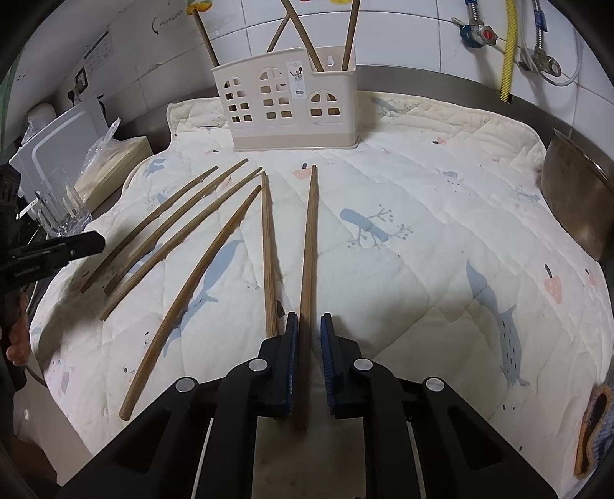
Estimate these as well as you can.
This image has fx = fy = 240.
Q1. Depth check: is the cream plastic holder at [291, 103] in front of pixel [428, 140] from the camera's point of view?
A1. Yes

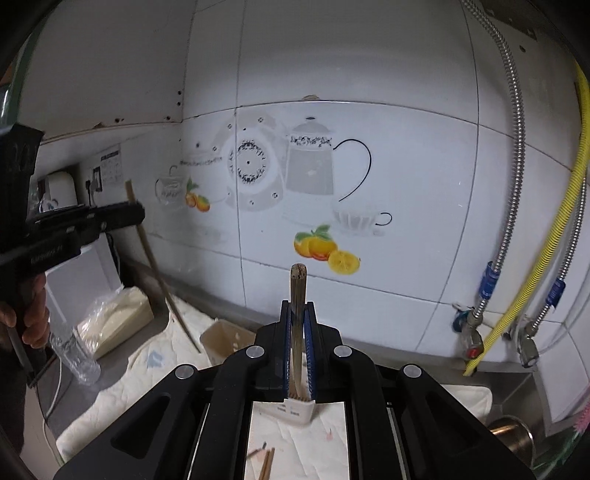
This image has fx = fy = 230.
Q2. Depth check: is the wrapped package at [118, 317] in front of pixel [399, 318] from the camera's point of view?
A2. No

